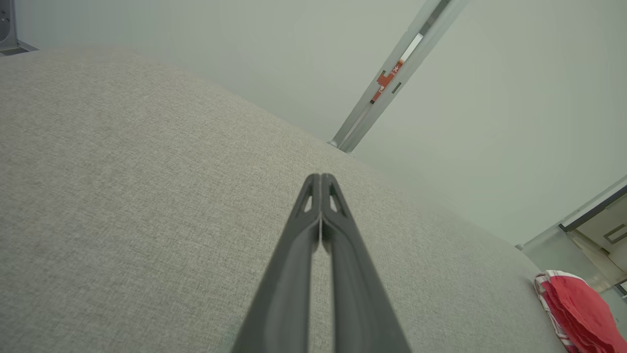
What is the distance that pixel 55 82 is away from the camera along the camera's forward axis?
23.5 cm

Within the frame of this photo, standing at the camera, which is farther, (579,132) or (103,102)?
(579,132)

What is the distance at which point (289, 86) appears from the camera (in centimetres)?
69.7

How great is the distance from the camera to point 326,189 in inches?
3.61

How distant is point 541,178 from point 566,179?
95 mm

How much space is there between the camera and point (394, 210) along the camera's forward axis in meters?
0.371

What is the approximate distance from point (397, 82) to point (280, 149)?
1.596ft

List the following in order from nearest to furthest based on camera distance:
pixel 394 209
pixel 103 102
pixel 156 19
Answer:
pixel 103 102 < pixel 394 209 < pixel 156 19

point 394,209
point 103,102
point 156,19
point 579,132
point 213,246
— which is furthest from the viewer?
point 579,132

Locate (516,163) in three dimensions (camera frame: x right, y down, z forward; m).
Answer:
(0.690, -0.016, 0.789)

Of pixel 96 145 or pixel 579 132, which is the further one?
pixel 579 132

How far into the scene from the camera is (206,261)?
178mm

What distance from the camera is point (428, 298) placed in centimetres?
26.5

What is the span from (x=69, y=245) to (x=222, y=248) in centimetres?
9.6

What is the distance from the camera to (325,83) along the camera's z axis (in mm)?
689

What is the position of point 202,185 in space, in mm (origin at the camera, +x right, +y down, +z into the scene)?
(-105, 16, 225)

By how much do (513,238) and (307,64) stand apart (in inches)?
43.17

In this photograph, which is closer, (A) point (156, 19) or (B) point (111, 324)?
(B) point (111, 324)

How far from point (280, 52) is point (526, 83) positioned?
2.282ft

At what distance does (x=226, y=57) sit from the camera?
659 mm

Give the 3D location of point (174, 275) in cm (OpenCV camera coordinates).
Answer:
(-9.6, 7.4, 16.2)

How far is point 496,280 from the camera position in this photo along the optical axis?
378 millimetres

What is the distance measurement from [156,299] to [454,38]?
773 millimetres
